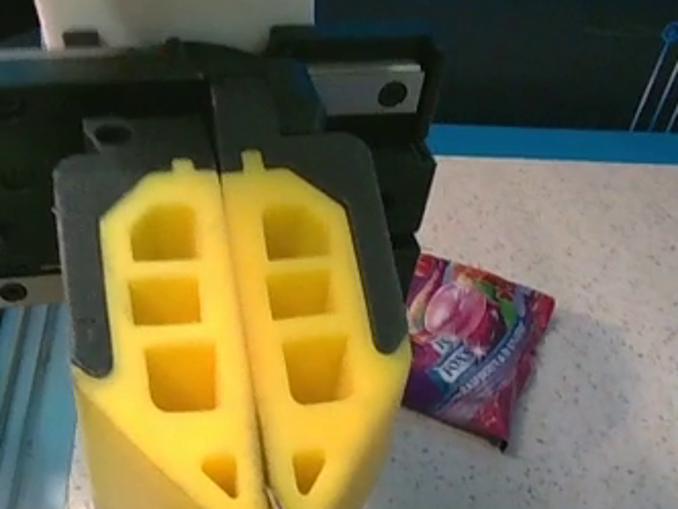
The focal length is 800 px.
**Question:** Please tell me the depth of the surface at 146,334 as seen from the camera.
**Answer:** Estimated at 11.3 cm.

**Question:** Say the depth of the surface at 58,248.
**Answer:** 15.5 cm from the camera.

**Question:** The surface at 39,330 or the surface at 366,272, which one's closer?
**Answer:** The surface at 366,272, it seems.

